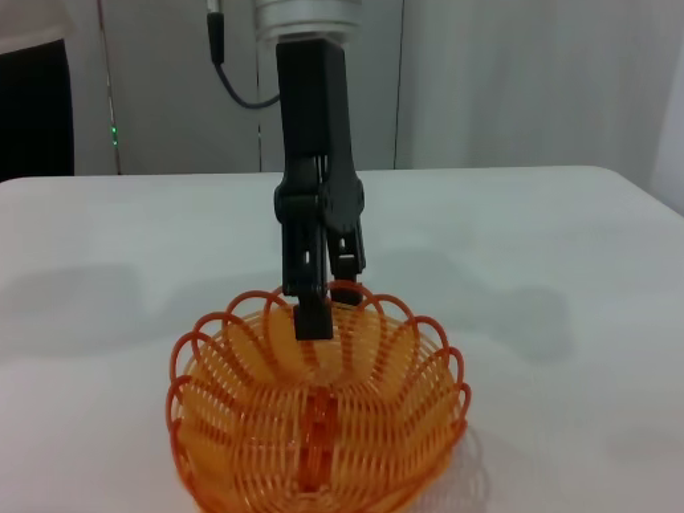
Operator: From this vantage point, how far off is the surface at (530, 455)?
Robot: Its depth is about 404mm.
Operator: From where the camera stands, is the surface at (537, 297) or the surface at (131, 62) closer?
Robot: The surface at (537, 297) is in front.
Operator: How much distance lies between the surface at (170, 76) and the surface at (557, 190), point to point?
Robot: Roughly 812mm.
